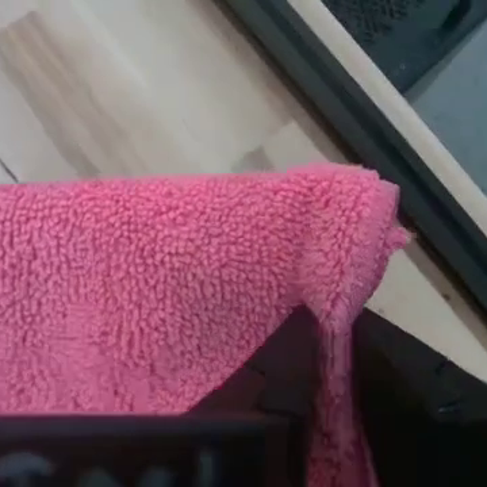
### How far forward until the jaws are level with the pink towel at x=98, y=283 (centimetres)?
Ignoring sideways offset, the pink towel at x=98, y=283 is ahead of the fingertips along the gripper's pointing direction by 1.1 cm.

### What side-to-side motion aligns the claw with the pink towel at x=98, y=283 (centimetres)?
Centering the tool tip on the pink towel at x=98, y=283 calls for a sideways translation of 6.2 cm to the left.

